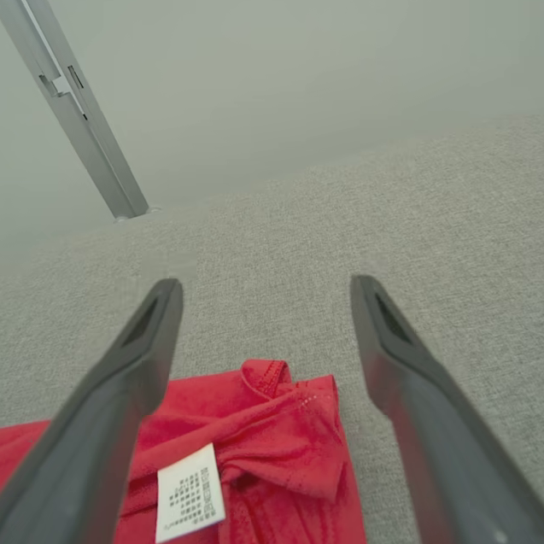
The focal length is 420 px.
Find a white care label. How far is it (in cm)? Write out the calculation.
Position in the image: (188, 481)
Edges: (178, 461), (191, 531)
Span in pixels = √((191 - 178)² + (531 - 461)²) = 71 px
Actual span ≈ 2.8 cm
Distance from the camera = focal length × actual span / span in pixels = 420 × 2.8 / 71 = 16.6 cm
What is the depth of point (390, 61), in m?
0.65
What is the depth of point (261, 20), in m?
0.61
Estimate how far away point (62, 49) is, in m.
0.64
